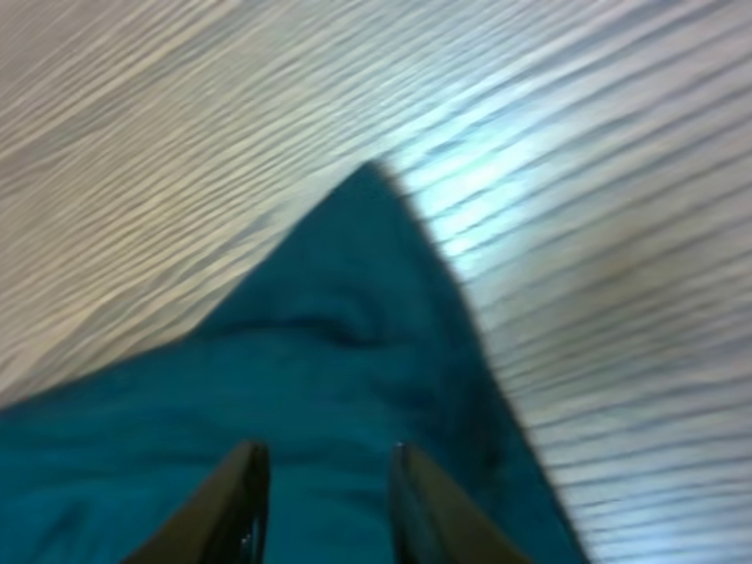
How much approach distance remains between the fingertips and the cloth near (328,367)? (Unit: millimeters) 118 mm.
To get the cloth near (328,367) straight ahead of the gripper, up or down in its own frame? Down.
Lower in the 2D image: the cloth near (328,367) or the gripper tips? The gripper tips.
